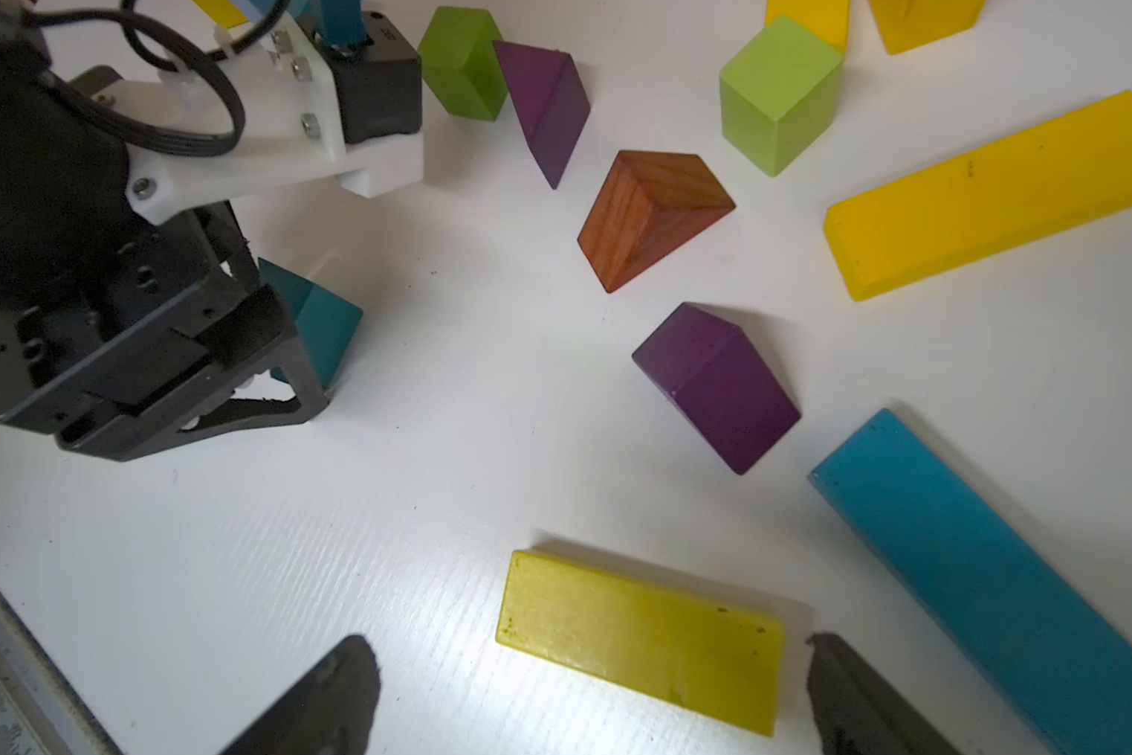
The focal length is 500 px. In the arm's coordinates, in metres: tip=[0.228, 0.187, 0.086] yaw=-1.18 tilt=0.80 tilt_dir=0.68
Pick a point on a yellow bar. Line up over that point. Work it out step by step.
Yellow bar: pixel (641, 646)
Going straight down, the gripper lands at: (644, 620)
Error right in the picture ~ -0.001 m
Error up in the picture ~ -0.007 m
Picture right, in the arm's axes = (cos(yaw), sin(yaw)) = (cos(-1.18), sin(-1.18)) = (0.381, -0.925)
Picture up, in the arm's axes = (-sin(yaw), cos(yaw)) = (0.925, 0.381)
Move = error right * picture right + error up * picture up = -0.001 * (0.381, -0.925) + (-0.007) * (0.925, 0.381) = (-0.007, -0.002) m
Target = tip + move = (0.228, 0.187) + (-0.007, -0.002) = (0.221, 0.185) m
Distance to move = sqrt((-0.007)**2 + (-0.002)**2) = 0.007 m
Lined up before the move (within 0.02 m)? 0.007 < 0.02, so yes
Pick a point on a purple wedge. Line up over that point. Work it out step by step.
Purple wedge: pixel (716, 386)
Going straight down, the gripper lands at: (644, 620)
Error right in the picture ~ 0.027 m
Error up in the picture ~ 0.066 m
Picture right, in the arm's axes = (cos(yaw), sin(yaw)) = (cos(-1.18), sin(-1.18)) = (0.381, -0.925)
Picture up, in the arm's axes = (-sin(yaw), cos(yaw)) = (0.925, 0.381)
Move = error right * picture right + error up * picture up = 0.027 * (0.381, -0.925) + 0.066 * (0.925, 0.381) = (0.071, 0.000) m
Target = tip + move = (0.228, 0.187) + (0.071, 0.000) = (0.299, 0.187) m
Distance to move = sqrt(0.071**2 + 0.000**2) = 0.071 m
Lined up before the move (within 0.02 m)? 0.071 >= 0.02, so no
